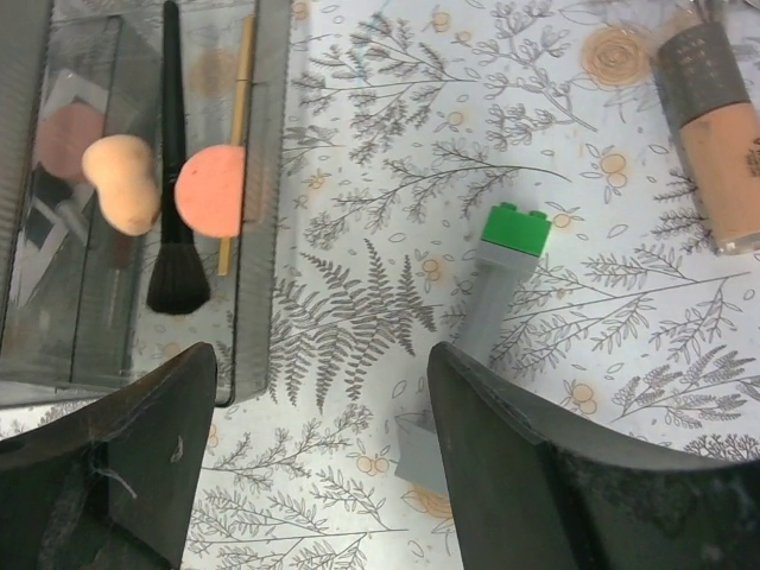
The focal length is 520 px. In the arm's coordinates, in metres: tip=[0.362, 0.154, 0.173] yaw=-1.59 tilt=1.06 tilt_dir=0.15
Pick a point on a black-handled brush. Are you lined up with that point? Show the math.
Black-handled brush: at (177, 287)
Where the gripper would land if lowered straight down: (404, 364)
Error right in the picture ≈ -0.112 m
Error up in the picture ≈ 0.041 m
Picture right, in the arm's axes = (cos(yaw), sin(yaw)) = (cos(-1.59), sin(-1.59)) = (-0.019, -1.000)
Picture up, in the arm's axes = (-sin(yaw), cos(yaw)) = (1.000, -0.019)
Move = error right · picture right + error up · picture up = -0.112 · (-0.019, -1.000) + 0.041 · (1.000, -0.019) = (0.043, 0.111) m
New position = tip + move = (0.362, 0.154) + (0.043, 0.111) = (0.405, 0.265) m
Distance to move = √(0.043² + 0.111²) = 0.119 m
Lined up (within 0.02 m)? 0.119 ≥ 0.02, so no
